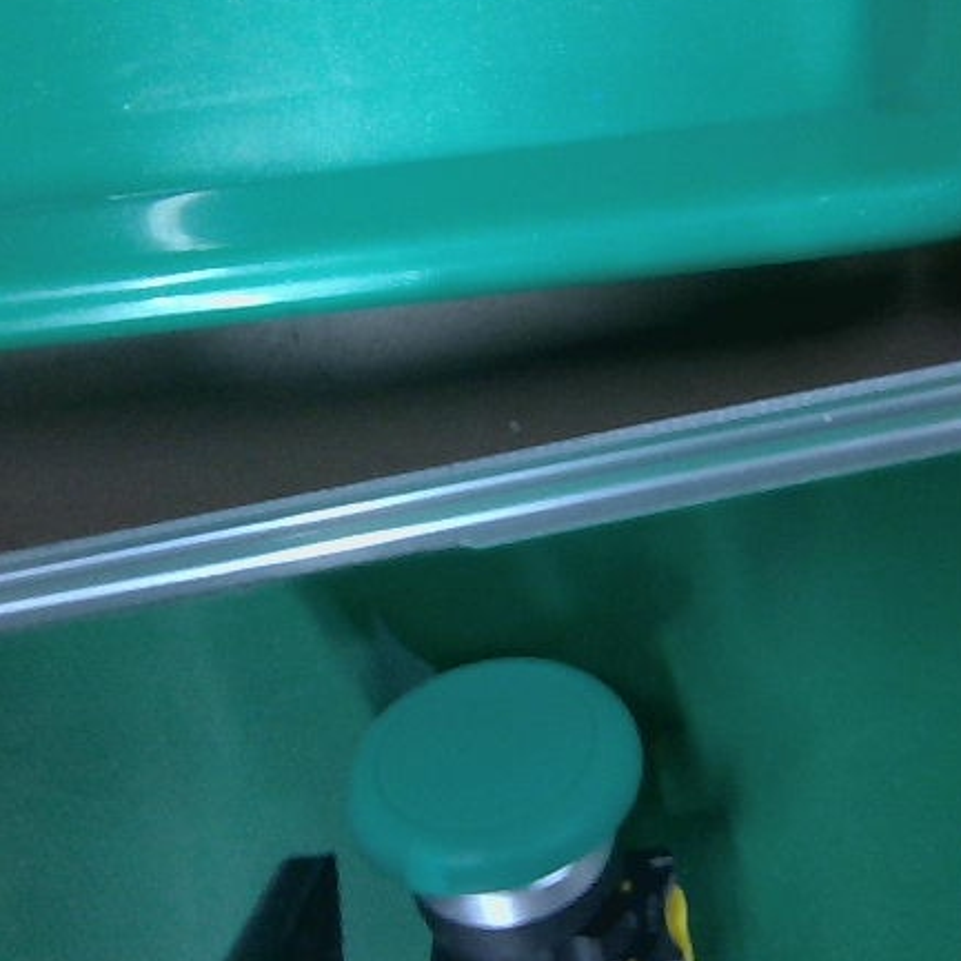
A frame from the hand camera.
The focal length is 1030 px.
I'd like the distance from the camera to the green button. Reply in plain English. About 14.0 centimeters from the camera.
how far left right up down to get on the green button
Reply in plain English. 2.1 centimeters left and 2.3 centimeters up, roughly.
